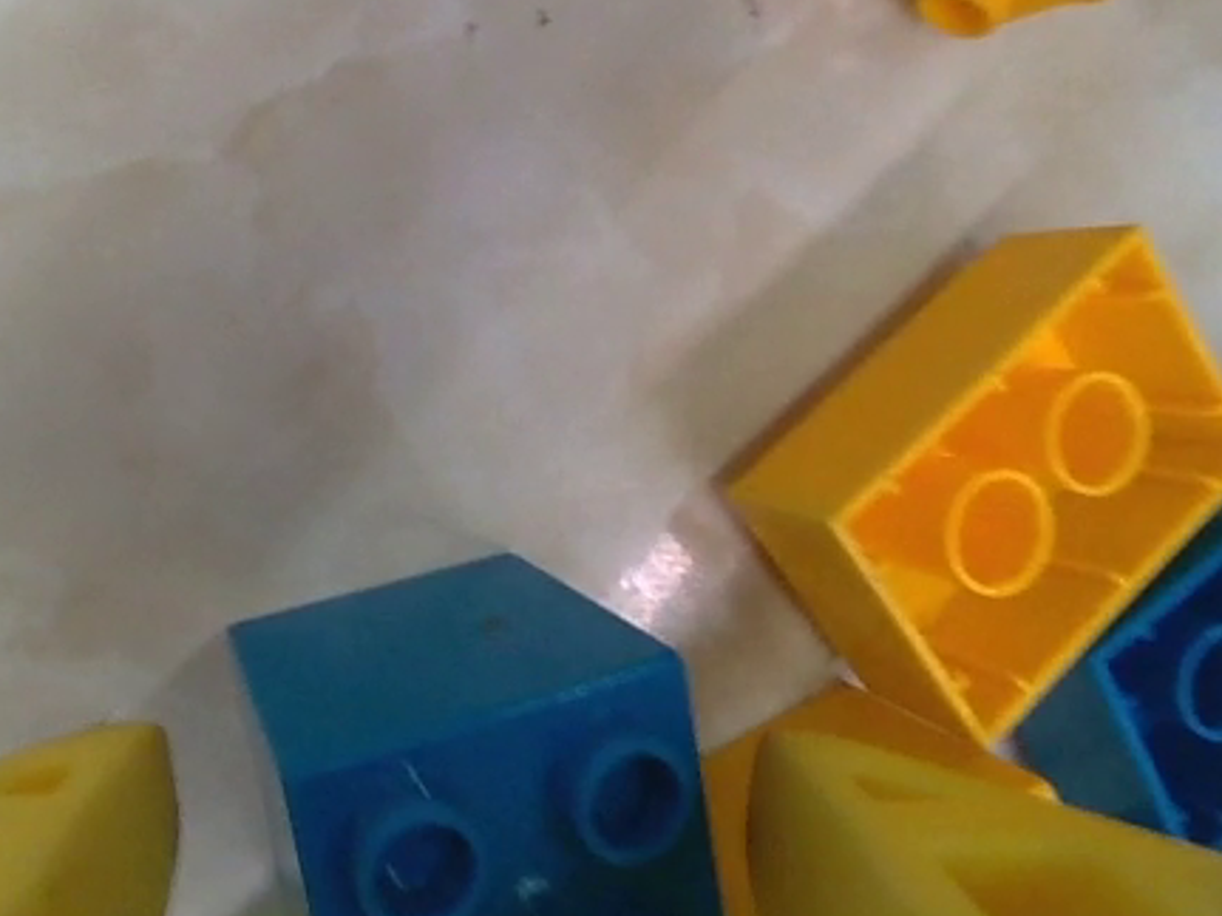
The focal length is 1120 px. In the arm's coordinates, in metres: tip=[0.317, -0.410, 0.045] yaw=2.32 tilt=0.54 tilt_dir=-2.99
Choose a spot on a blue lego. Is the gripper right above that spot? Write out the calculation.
Blue lego: at (486, 818)
Spot straight below the gripper: (464, 779)
Gap right in the image ~ -0.004 m
Gap up in the image ~ 0.003 m
Image right, in the arm's axes = (cos(yaw), sin(yaw)) = (cos(2.32), sin(2.32)) = (-0.681, 0.732)
Image up, in the arm's axes = (-sin(yaw), cos(yaw)) = (-0.732, -0.681)
Move = gap right * image right + gap up * image up = -0.004 * (-0.681, 0.732) + 0.003 * (-0.732, -0.681) = (0.001, -0.005) m
Goal = tip + move = (0.317, -0.410) + (0.001, -0.005) = (0.318, -0.415) m
Length of the move = sqrt(0.001**2 + (-0.005)**2) = 0.005 m
Lined up (within 0.02 m)? 0.005 < 0.02, so yes
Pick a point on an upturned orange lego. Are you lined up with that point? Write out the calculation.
Upturned orange lego: at (999, 480)
Spot straight below the gripper: (464, 779)
Gap right in the image ~ 0.060 m
Gap up in the image ~ 0.023 m
Image right, in the arm's axes = (cos(yaw), sin(yaw)) = (cos(2.32), sin(2.32)) = (-0.681, 0.732)
Image up, in the arm's axes = (-sin(yaw), cos(yaw)) = (-0.732, -0.681)
Move = gap right * image right + gap up * image up = 0.060 * (-0.681, 0.732) + 0.023 * (-0.732, -0.681) = (-0.058, 0.028) m
Goal = tip + move = (0.317, -0.410) + (-0.058, 0.028) = (0.259, -0.382) m
Length of the move = sqrt((-0.058)**2 + 0.028**2) = 0.064 m
Lined up (within 0.02 m)? 0.064 >= 0.02, so no
